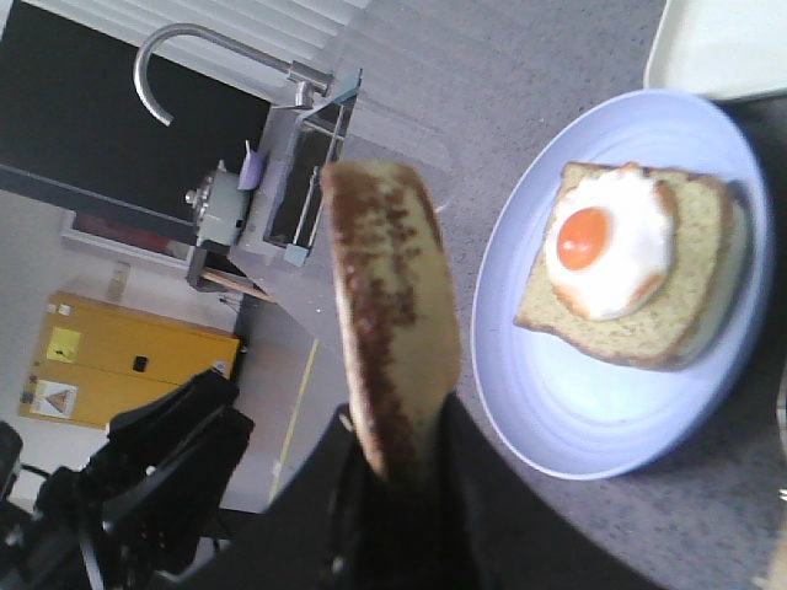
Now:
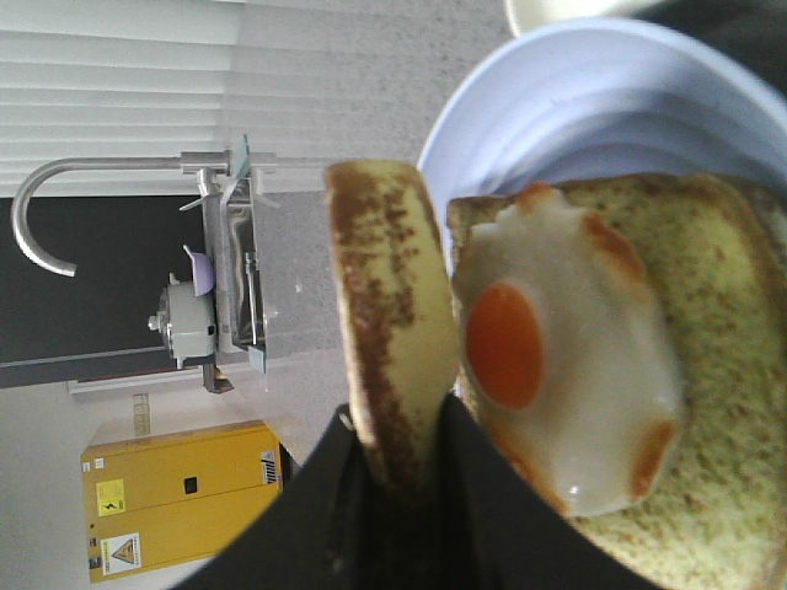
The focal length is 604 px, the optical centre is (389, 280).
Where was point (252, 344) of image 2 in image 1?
[292, 243]
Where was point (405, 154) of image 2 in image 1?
[530, 130]
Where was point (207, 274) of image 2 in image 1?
[255, 173]
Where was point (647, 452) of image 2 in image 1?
[641, 289]
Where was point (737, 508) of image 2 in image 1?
[671, 316]
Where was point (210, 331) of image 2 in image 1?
[238, 224]
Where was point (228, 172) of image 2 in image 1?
[324, 93]
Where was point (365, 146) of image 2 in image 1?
[496, 115]
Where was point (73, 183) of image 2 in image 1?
[170, 46]
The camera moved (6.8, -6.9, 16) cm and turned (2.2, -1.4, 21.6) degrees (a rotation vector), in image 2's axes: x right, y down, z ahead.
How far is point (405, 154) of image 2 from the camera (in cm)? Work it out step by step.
In image 1: (530, 130)
Lens distortion: small
Without the rotation = (530, 130) rotated by (-2.2, 1.4, -21.6) degrees = (483, 110)
Parallax in x = 483 - 405 = 78 px
Pixels from centre = 483 - 389 = 94 px
Depth = (focal length * move right - pixels from centre * move ahead) / parallax = (604 * 6.8 - 94 * 16) / 78 = (4107.2 - 1504) / 78 = 2603.2 / 78 = 33.4 cm
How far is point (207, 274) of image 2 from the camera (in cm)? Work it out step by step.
In image 1: (255, 173)
Lens distortion: small
Without the rotation = (255, 173) rotated by (-2.2, 1.4, -21.6) degrees = (245, 250)
Parallax in x = 245 - 207 = 38 px
Pixels from centre = 245 - 389 = -144 px
Depth = (focal length * move right - pixels from centre * move ahead) / parallax = (604 * 6.8 - (-144) * 16) / 38 = (4107.2 - (-2304)) / 38 = 6411.2 / 38 = 168.7 cm
